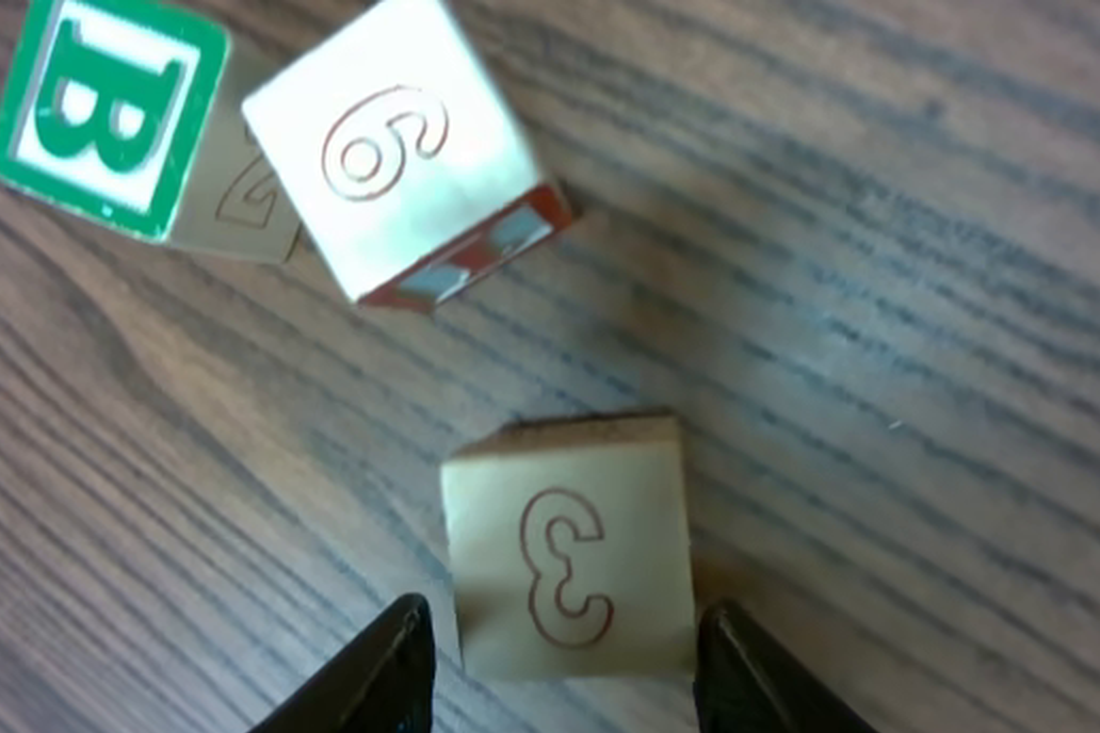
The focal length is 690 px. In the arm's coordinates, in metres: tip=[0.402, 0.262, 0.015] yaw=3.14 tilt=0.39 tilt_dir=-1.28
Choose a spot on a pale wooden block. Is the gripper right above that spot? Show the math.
Pale wooden block: at (124, 145)
Going straight down, the gripper lands at: (559, 634)
Offset right in the image ≈ -0.057 m
Offset up in the image ≈ 0.066 m
Image right, in the arm's axes = (cos(yaw), sin(yaw)) = (cos(3.14), sin(3.14)) = (-1.000, 0.002)
Image up, in the arm's axes = (-sin(yaw), cos(yaw)) = (-0.002, -1.000)
Move = offset right × image right + offset up × image up = -0.057 × (-1.000, 0.002) + 0.066 × (-0.002, -1.000) = (0.057, -0.066) m
Goal = tip + move = (0.402, 0.262) + (0.057, -0.066) = (0.459, 0.196) m
Length of the move = √(0.057² + (-0.066)²) = 0.087 m
Lined up (within 0.02 m)? 0.087 ≥ 0.02, so no
